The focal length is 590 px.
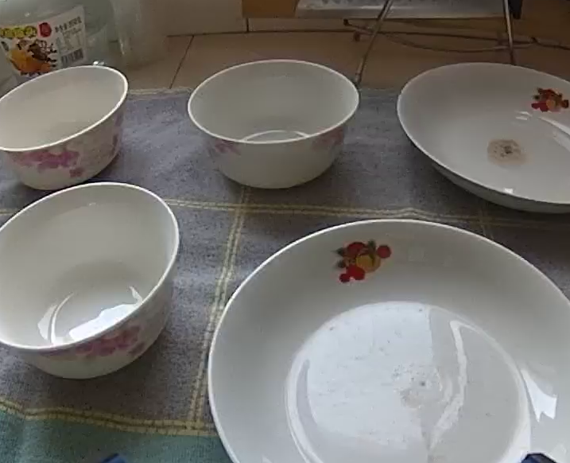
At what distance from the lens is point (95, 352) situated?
0.824 ft

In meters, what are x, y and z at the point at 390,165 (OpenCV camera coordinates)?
(0.072, -0.046, 0.403)

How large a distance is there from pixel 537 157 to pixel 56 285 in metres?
0.33

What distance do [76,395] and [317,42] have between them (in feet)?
1.35

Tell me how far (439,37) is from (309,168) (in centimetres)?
27.5

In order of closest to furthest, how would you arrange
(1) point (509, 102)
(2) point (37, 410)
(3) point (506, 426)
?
(3) point (506, 426), (2) point (37, 410), (1) point (509, 102)

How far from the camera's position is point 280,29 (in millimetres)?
582

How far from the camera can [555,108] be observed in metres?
0.44

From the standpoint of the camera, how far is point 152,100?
47.5cm

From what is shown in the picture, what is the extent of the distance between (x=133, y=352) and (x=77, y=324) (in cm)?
5.1

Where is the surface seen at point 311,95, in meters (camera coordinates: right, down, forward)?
(0.018, -0.097, 0.412)

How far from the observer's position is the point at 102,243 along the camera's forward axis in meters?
0.32

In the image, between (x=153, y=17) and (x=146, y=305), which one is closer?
(x=146, y=305)

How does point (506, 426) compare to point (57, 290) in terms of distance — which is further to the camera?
point (57, 290)

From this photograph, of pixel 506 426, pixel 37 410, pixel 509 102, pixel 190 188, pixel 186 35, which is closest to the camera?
pixel 506 426

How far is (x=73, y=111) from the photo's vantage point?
42.9cm

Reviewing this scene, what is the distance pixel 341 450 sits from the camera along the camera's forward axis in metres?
0.25

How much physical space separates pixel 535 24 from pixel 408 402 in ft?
1.18

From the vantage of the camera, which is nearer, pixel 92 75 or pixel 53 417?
pixel 53 417

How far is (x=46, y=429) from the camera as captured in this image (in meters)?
0.27

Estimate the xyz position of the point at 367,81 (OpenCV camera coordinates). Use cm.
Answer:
(6.9, -12.9, 49.3)

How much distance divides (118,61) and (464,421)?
1.515 ft

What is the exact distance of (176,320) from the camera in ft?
1.03
